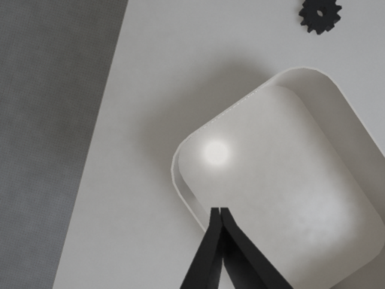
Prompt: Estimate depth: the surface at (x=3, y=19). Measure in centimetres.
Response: 98.3

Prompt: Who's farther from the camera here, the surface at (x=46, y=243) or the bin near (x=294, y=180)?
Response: surface at (x=46, y=243)

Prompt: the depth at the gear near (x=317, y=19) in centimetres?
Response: 29.2

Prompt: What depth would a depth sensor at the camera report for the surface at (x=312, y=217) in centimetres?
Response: 30.8

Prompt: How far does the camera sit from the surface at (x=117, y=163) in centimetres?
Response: 31.0

